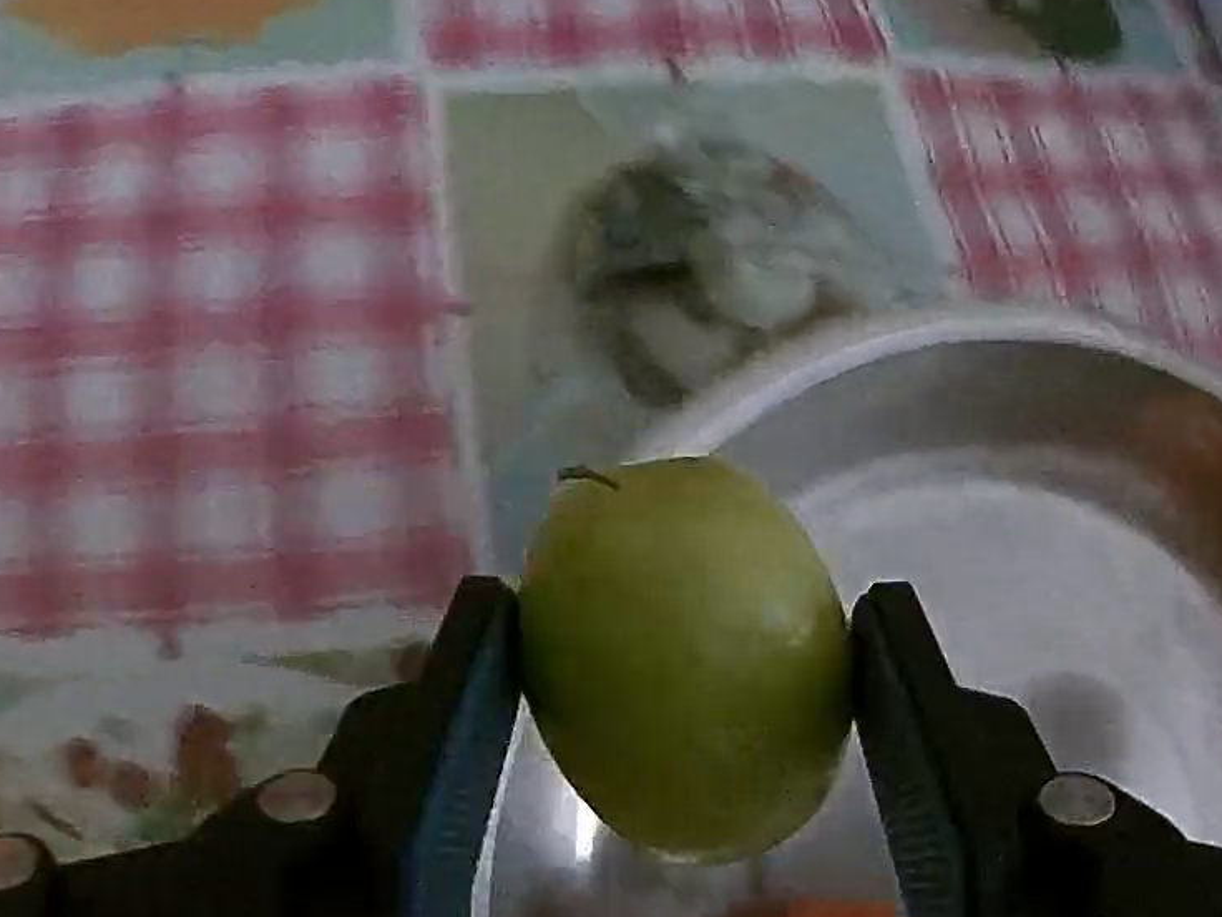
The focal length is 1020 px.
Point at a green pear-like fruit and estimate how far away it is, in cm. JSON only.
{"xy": [678, 608], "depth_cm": 10.5}
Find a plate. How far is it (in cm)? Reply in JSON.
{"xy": [1113, 542], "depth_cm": 22.1}
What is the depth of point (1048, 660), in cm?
21.0
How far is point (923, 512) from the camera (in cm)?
21.4
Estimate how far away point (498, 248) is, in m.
0.22
